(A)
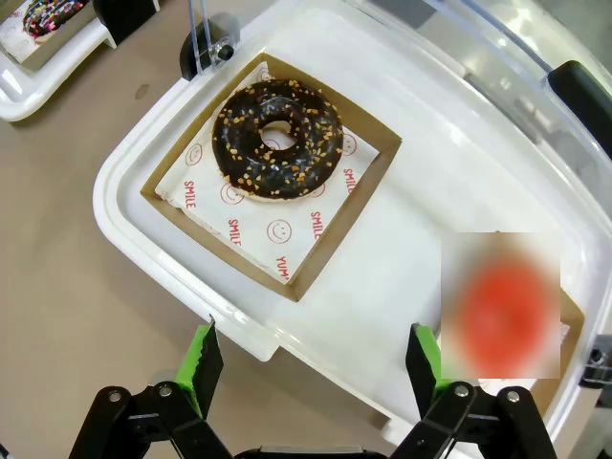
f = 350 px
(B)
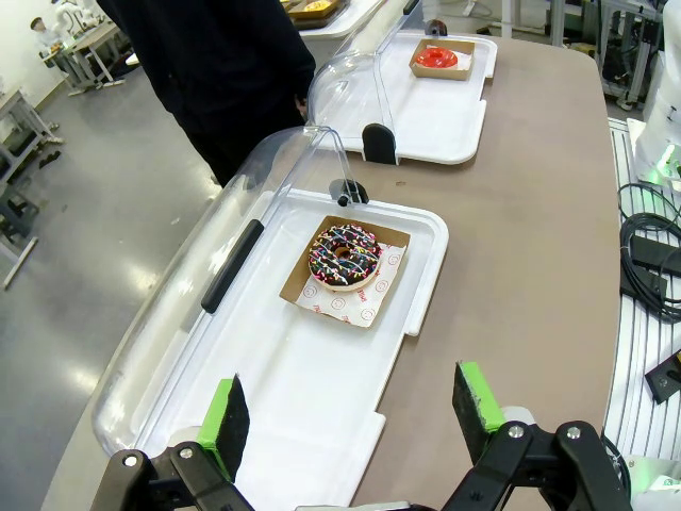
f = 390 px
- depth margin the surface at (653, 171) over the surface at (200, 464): 56.9 centimeters
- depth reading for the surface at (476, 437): 10.3 centimeters
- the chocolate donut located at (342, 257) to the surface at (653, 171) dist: 75.7 centimeters
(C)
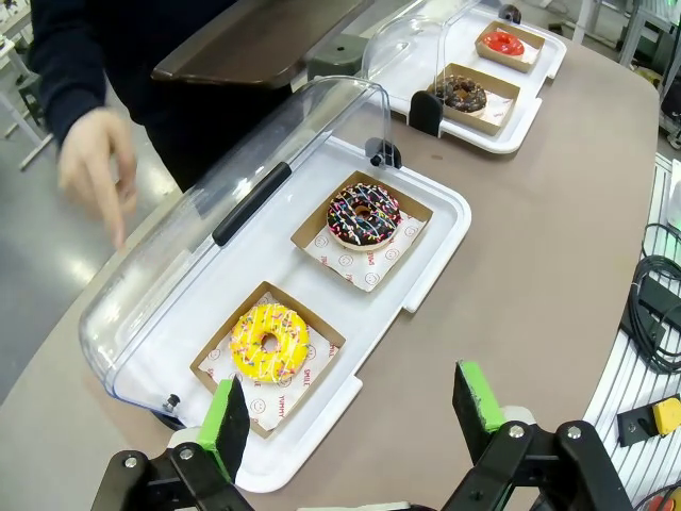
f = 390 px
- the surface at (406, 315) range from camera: 46.5 centimeters
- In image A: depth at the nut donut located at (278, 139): 25.5 centimeters
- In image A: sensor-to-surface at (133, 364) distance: 22.5 centimeters
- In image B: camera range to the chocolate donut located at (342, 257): 49.6 centimeters
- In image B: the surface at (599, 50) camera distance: 168.5 centimeters
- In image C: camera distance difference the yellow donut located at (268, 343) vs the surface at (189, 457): 36.7 centimeters
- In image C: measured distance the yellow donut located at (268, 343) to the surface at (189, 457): 37.3 centimeters
